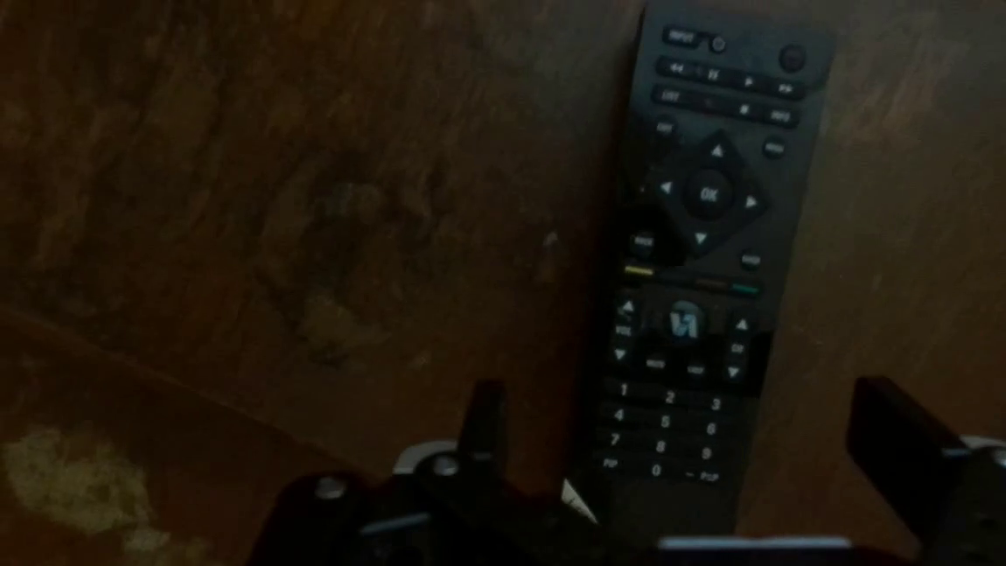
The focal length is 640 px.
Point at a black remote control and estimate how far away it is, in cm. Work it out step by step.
Pixel: (732, 68)
Edges: (609, 260), (781, 294)
Size in the image = √((781 − 609)² + (294 − 260)²) = 175 px
Actual size ≈ 5.1 cm
Distance = focal length × actual size / size in the image = 640 × 5.1 / 175 = 18.7 cm
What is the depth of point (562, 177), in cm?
20.5
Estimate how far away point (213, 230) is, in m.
0.203
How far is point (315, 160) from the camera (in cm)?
20.1
